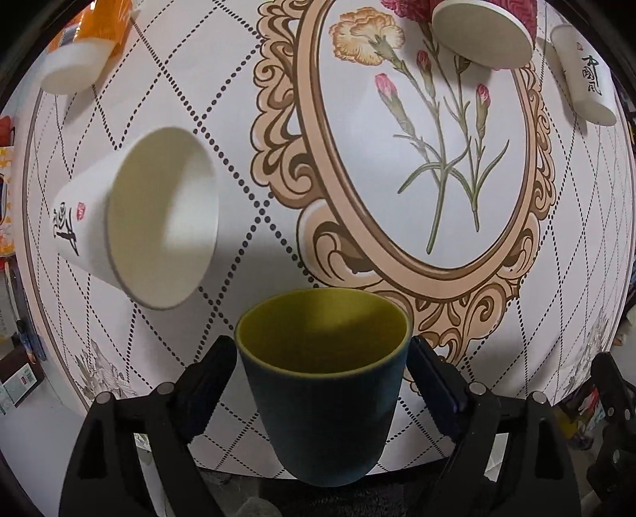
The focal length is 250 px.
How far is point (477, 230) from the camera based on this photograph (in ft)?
0.39

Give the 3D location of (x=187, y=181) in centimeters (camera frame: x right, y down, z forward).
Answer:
(-6.1, -4.1, 9.6)

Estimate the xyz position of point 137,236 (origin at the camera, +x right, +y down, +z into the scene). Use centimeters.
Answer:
(-6.4, -1.2, 6.8)

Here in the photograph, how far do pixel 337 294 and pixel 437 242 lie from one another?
0.201ft

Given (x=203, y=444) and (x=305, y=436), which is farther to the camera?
(x=203, y=444)

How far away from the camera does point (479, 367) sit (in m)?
0.15

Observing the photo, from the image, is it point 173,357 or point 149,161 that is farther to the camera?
point 173,357

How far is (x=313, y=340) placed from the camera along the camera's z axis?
127 millimetres

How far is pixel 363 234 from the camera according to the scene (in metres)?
0.12

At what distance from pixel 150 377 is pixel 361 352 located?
168mm

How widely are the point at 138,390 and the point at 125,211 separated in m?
0.19

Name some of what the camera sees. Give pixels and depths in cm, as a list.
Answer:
- white paper cup (159, 219): 8.3 cm

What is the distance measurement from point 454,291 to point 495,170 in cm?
8.0

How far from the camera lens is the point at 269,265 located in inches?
4.93

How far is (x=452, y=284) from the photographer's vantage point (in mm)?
128

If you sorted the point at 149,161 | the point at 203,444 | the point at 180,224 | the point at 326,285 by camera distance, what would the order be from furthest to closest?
the point at 203,444, the point at 326,285, the point at 180,224, the point at 149,161

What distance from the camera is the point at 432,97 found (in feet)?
0.33

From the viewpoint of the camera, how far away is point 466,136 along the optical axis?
4.10 inches
